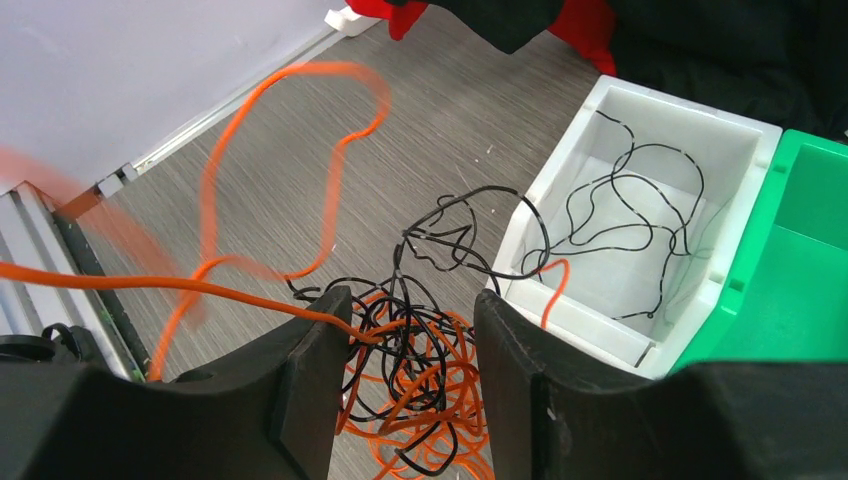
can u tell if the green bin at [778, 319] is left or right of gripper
Hmm, right.
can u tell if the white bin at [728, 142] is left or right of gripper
Hmm, right.
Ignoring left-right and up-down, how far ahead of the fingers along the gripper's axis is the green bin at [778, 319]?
Roughly 0.066 m ahead of the tips.
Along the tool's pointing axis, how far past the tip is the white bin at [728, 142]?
Around 0.157 m to go.
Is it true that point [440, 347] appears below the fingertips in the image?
Yes.
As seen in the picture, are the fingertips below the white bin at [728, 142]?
Yes.
